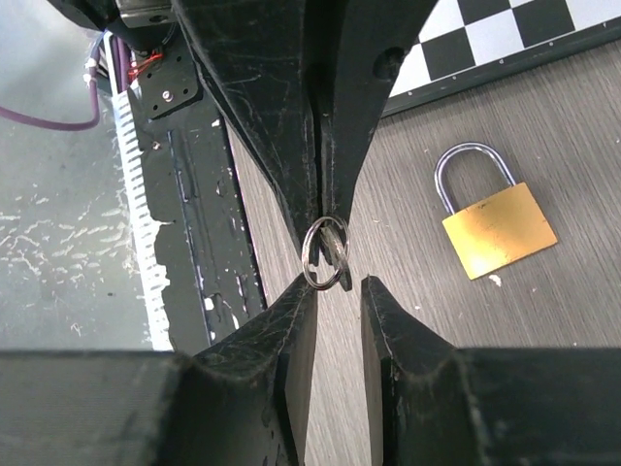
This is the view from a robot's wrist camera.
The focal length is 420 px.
[request] Can you tell how far point (369, 419) is from the camera? Report lengths in centimetres.
[reply] 11.5 cm
[request] Does point (494, 363) fall at a range of less than 1.4 cm from the camera? Answer yes or no.
[reply] No
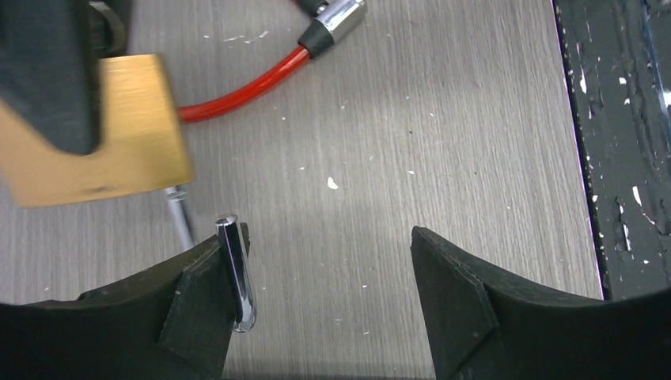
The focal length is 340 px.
[request] Can you tell how far point (295, 163) is from the camera? Report lengths in centimetres.
[reply] 27.7 cm
[request] Does point (522, 322) fall at a range of less than 8.3 cm from the camera? Answer yes or no.
[reply] Yes
